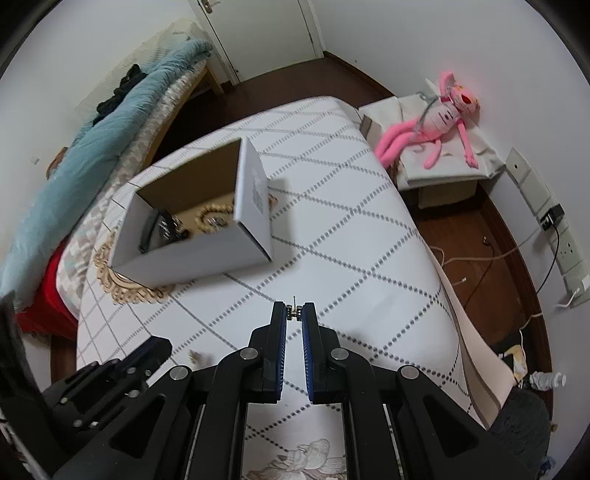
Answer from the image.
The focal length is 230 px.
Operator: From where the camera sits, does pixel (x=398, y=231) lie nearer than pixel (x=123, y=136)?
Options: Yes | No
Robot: Yes
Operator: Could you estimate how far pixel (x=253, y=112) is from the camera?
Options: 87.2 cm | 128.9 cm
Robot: 128.9 cm
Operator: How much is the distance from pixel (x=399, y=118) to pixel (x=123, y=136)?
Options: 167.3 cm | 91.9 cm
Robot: 91.9 cm
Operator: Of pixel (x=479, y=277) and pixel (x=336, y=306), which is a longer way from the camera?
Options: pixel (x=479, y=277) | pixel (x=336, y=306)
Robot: pixel (x=479, y=277)
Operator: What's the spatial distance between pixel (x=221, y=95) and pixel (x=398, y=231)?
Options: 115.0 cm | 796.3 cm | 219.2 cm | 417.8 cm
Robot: 219.2 cm
